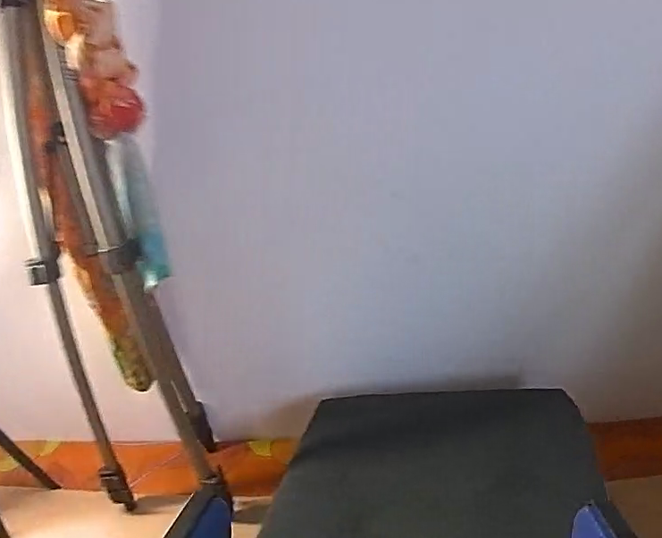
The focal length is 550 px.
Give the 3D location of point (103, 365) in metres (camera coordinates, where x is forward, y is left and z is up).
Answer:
(0.511, 0.232, -0.089)

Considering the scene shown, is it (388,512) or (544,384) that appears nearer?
(388,512)

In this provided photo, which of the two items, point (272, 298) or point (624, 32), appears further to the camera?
point (272, 298)

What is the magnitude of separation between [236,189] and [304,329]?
134 millimetres

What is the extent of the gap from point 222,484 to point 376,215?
248mm

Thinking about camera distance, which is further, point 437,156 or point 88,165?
point 437,156

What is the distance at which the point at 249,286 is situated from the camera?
460 mm

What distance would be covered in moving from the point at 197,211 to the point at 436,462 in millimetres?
270

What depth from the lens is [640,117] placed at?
13.79 inches

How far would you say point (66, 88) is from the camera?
0.32m

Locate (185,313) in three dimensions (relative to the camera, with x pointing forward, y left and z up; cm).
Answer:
(47.5, 13.0, -3.7)

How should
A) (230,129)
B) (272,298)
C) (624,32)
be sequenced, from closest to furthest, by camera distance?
(624,32), (230,129), (272,298)

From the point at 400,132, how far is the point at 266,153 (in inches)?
4.01

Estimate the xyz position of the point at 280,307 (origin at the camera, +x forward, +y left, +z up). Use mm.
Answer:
(463, 43, -33)

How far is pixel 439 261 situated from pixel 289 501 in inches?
8.54

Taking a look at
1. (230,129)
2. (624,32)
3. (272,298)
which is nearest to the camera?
(624,32)

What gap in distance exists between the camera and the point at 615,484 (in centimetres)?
38.9

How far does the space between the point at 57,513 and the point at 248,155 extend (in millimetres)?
390

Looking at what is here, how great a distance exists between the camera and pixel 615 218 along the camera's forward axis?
385mm

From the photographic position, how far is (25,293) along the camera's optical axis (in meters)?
0.49

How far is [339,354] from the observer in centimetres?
47.5

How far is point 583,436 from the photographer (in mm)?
343

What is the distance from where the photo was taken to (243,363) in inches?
19.39
